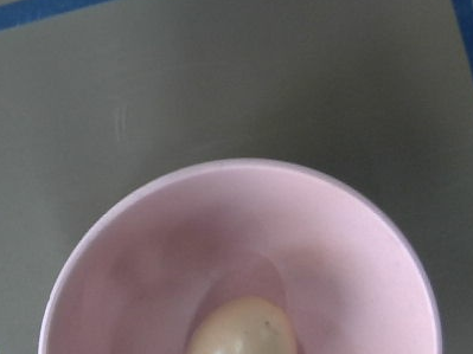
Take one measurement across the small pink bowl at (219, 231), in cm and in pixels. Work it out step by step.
True size ≈ 13.1 cm
Opposite edges: (44, 318), (438, 318)
Size in the image = 438 − 44 = 394 px
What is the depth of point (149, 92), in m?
0.229
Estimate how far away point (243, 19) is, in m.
0.231
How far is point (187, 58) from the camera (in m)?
0.230
